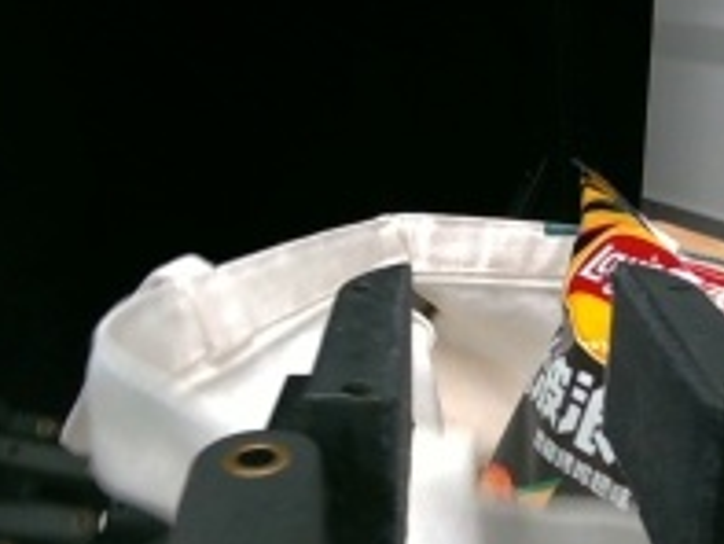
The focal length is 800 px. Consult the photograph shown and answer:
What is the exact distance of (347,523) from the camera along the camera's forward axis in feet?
0.251

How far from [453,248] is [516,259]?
0.098 feet

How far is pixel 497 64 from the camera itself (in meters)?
1.541

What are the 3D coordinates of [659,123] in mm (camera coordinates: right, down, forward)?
(646, -323, 1673)

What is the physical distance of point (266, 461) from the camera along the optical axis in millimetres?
72

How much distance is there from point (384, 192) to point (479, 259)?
1.149m

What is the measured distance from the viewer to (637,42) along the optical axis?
1.375 meters

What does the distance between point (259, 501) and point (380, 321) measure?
0.105 feet

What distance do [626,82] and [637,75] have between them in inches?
1.09

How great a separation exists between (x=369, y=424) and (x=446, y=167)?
1515mm

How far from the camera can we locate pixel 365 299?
0.327ft

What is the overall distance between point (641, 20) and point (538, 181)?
374mm

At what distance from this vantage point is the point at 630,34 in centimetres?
137.7

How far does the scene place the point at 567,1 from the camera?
1.393 meters

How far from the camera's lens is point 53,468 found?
0.243 meters

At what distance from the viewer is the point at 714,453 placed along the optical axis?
70mm

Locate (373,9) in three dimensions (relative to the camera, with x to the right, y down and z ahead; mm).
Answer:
(23, -451, 1379)

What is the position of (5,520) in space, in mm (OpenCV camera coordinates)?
(-95, 67, 224)
